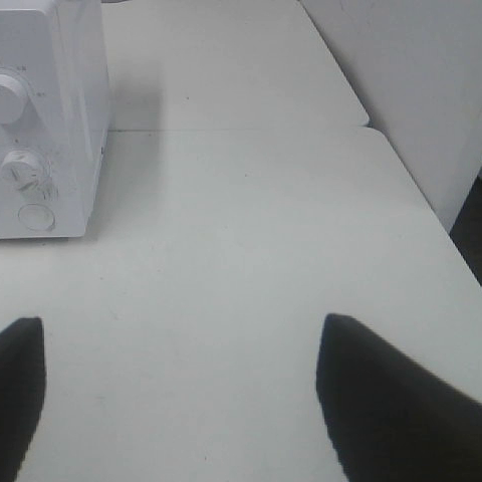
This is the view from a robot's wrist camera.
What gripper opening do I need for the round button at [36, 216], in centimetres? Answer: 4 cm
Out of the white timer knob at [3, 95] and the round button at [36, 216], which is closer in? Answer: The white timer knob
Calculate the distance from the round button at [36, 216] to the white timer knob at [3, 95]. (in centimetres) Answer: 14 cm
